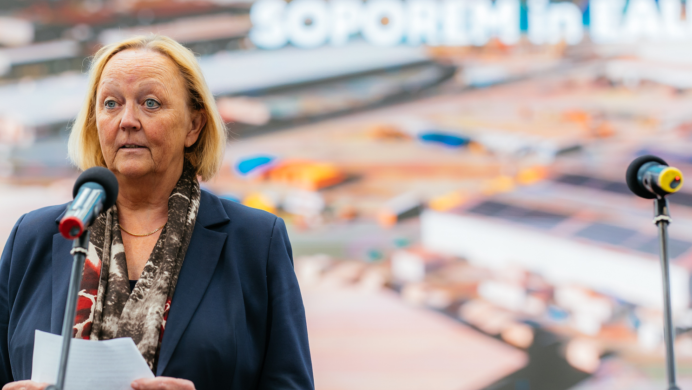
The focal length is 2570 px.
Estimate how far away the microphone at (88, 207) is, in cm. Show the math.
Edges: (59, 229), (115, 176)
True size across the view ~ 10.5 cm
Apparent size = sqrt((115 - 59)**2 + (229 - 176)**2) = 77 px
Distance from the camera = focal length * true size / apparent size = 2570 * 10.5 / 77 = 350.5 cm
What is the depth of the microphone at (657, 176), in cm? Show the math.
Edges: (625, 177), (682, 177)
True size across the view ~ 8.1 cm
Apparent size = 682 - 625 = 57 px
Distance from the camera = focal length * true size / apparent size = 2570 * 8.1 / 57 = 365.2 cm
